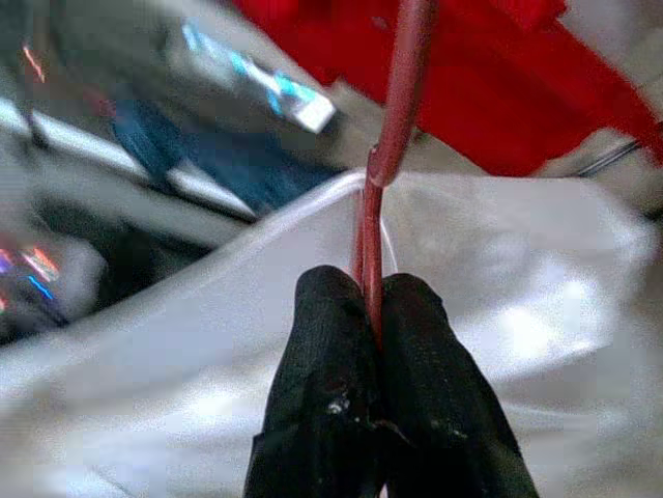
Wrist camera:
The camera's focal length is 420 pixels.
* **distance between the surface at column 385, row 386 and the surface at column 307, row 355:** 1.3 cm
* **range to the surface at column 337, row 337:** 6.5 cm
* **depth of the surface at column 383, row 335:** 7.2 cm
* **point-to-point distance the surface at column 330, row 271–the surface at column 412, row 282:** 1.7 cm
